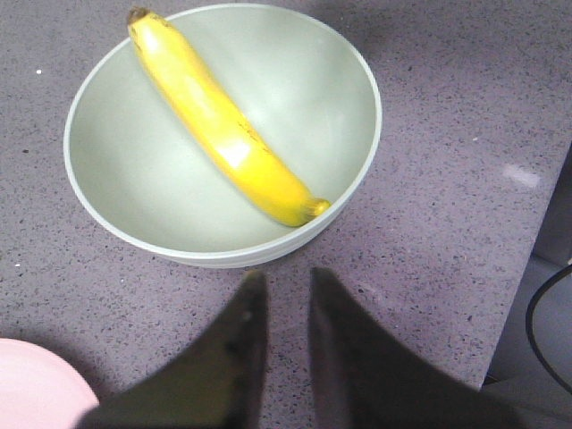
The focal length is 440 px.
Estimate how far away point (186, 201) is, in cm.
32.5
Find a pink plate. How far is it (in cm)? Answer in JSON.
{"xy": [36, 393], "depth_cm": 27.6}
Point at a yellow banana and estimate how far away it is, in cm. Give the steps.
Location: (224, 134)
Opposite edges: (194, 140), (235, 104)
Size in pixels = sqrt((235 - 194)**2 + (140 - 104)**2) = 55 px
True size ~ 3.8 cm
Depth = focal length * true size / size in pixels = 440 * 3.8 / 55 = 30.4 cm
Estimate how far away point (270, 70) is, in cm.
35.0
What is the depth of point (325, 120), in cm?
33.3
